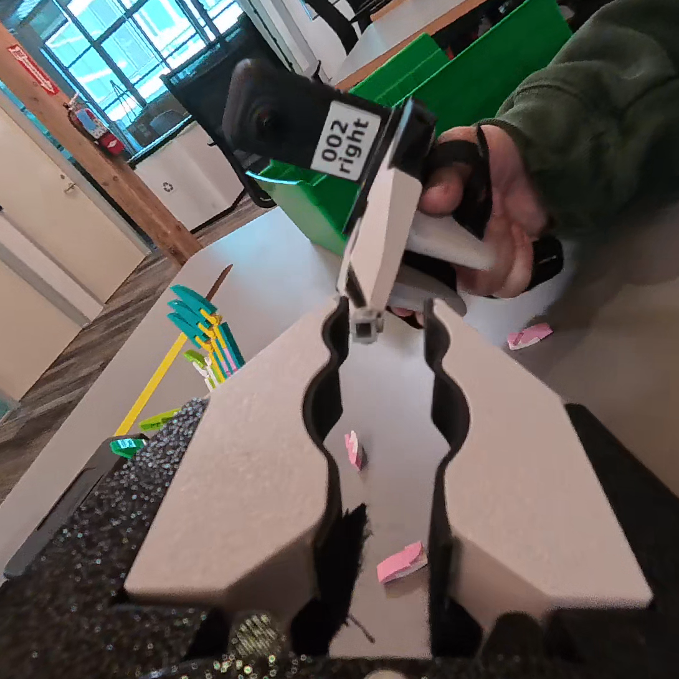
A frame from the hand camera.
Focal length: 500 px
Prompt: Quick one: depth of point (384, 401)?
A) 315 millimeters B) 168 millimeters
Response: A

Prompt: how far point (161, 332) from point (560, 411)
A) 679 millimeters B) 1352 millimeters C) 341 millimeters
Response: A

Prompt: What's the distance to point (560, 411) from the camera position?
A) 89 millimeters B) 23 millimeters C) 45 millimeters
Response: A

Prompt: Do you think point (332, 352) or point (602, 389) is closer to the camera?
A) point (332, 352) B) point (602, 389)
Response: A

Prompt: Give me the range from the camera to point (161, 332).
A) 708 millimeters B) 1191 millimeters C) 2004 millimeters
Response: A

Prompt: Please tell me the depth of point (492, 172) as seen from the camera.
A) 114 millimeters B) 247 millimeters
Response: B

